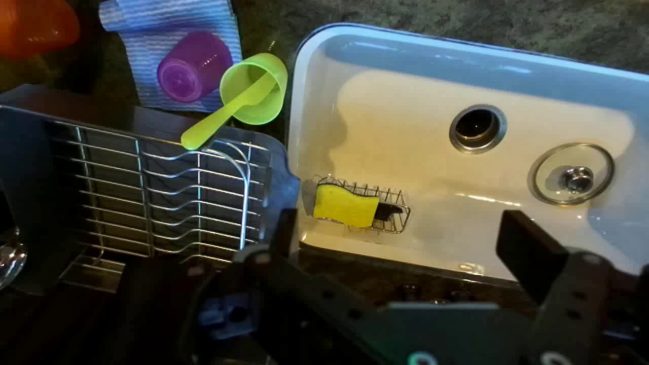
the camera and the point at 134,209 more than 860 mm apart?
Nope
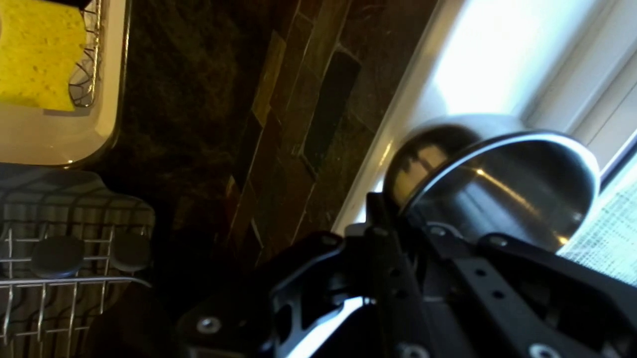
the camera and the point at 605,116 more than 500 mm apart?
Nope
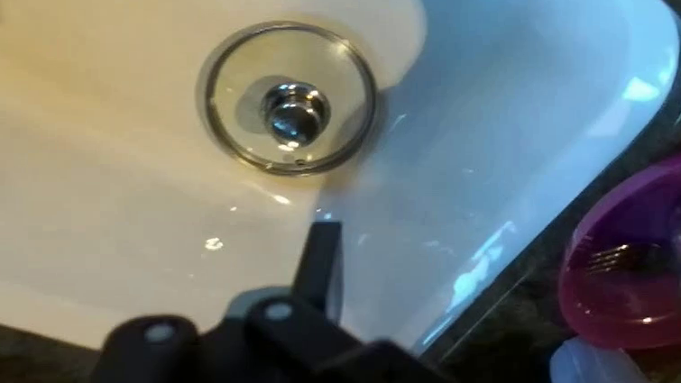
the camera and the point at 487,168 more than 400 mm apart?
Yep
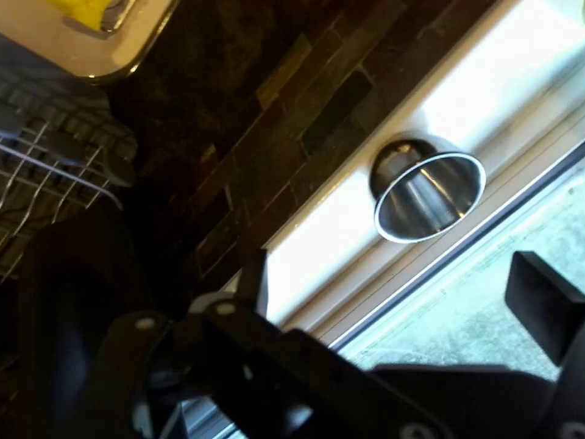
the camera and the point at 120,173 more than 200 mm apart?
Yep
